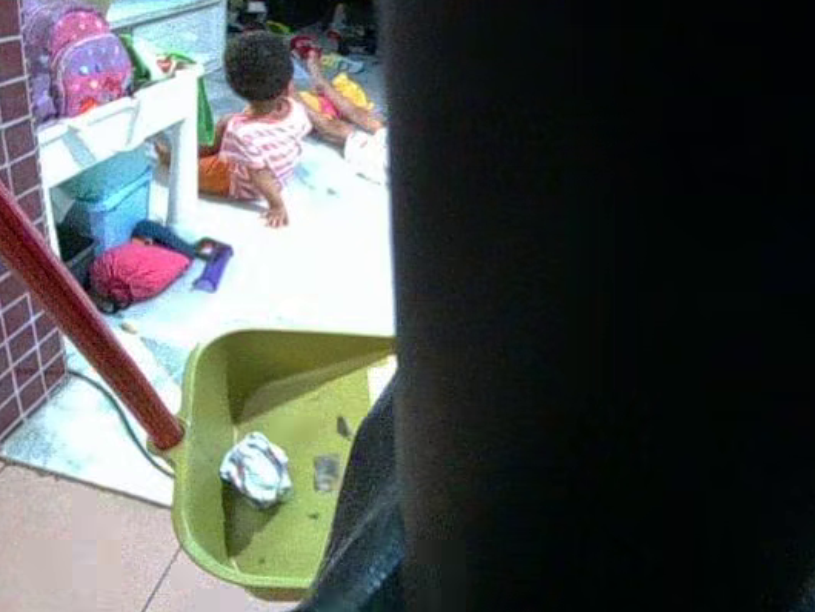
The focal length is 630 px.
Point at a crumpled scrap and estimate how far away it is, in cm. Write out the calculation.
Pixel: (256, 466)
Edge pixels: (232, 448), (288, 494)
Size in pixels = sqrt((288 - 232)^2 + (494 - 448)^2) = 72 px
Real size: about 6.2 cm
Depth = focal length * real size / size in pixels = 630 * 6.2 / 72 = 54.2 cm
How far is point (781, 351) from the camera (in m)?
0.060
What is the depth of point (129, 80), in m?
1.074
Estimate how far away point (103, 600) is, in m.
0.795
